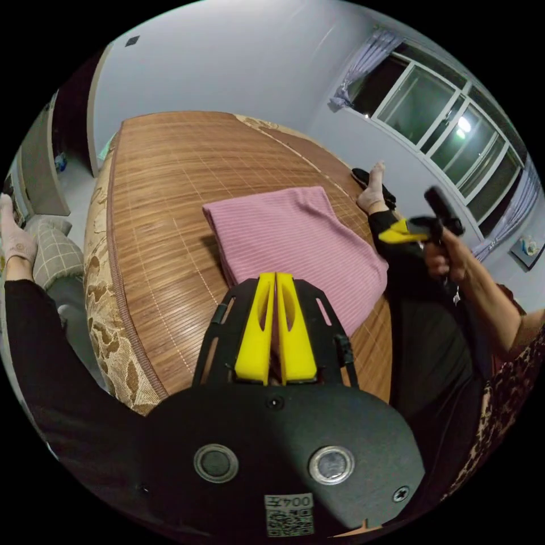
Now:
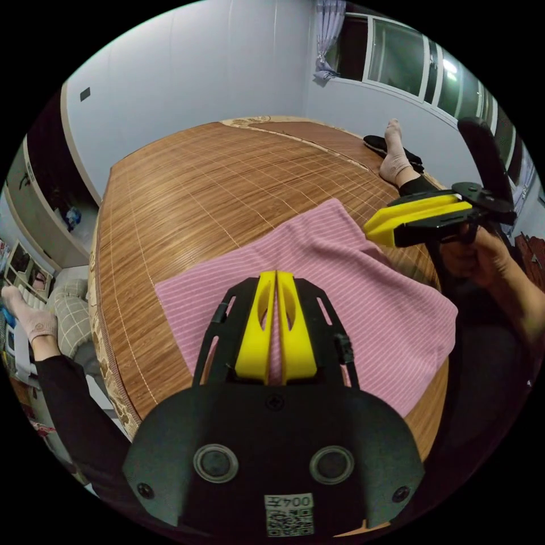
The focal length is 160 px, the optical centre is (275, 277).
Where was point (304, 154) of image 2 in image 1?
[301, 168]
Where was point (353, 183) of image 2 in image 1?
[334, 201]
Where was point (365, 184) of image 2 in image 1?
[343, 205]
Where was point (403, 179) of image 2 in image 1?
[374, 209]
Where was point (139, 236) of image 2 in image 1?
[161, 187]
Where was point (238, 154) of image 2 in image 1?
[250, 151]
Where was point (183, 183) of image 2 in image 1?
[202, 158]
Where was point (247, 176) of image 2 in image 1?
[257, 172]
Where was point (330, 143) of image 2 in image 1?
[323, 165]
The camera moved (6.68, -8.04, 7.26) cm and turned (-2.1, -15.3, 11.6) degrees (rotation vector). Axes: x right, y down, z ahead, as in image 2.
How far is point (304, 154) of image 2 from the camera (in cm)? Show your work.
In image 1: (301, 168)
Lens distortion: too large to triangulate
Estimated depth ≈ 47.9 cm
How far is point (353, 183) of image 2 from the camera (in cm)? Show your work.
In image 1: (334, 201)
Lens distortion: too large to triangulate
Estimated depth ≈ 39.5 cm
